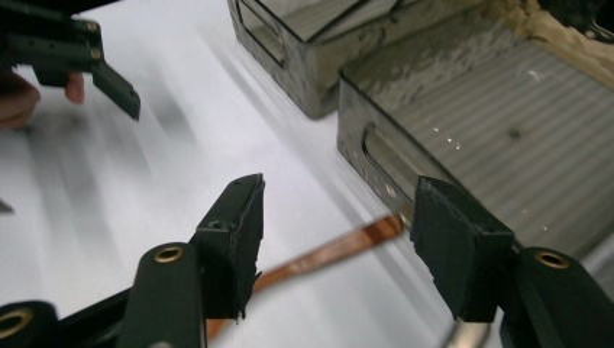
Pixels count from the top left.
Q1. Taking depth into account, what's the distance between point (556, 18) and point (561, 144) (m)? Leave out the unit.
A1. 0.138

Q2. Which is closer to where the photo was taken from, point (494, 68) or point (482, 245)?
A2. point (482, 245)

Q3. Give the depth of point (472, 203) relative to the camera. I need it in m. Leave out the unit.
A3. 0.081

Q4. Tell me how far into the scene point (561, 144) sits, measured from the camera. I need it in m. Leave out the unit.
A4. 0.250

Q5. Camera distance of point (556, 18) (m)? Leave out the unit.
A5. 0.298

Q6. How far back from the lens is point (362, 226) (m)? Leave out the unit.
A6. 0.220

